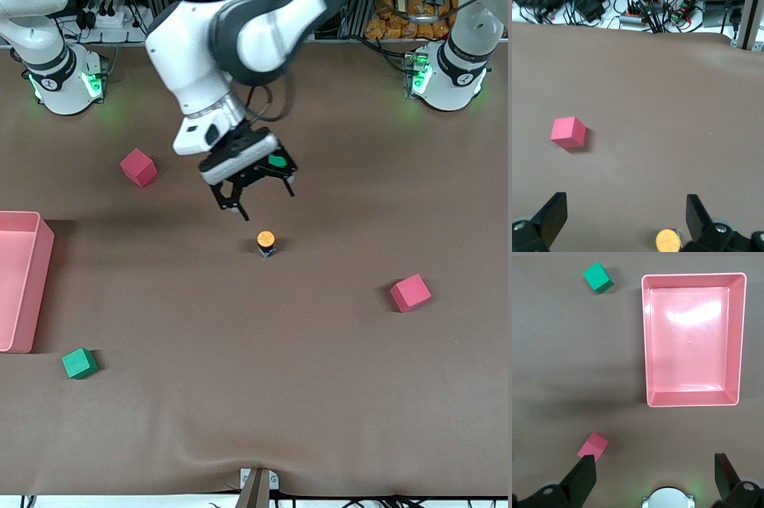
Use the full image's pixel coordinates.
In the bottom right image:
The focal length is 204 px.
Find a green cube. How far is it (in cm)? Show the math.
Position in the image: (598, 277)
Edge pixels: (589, 284), (606, 272)
Span in the image = √((606 − 589)² + (284 − 272)²) = 21 px
Real span ≈ 5.3 cm
Distance = focal length × real span / span in the image = 204 × 5.3 / 21 = 51.5 cm
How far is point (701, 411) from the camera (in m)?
0.647
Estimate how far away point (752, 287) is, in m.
0.555
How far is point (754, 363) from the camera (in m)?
0.608
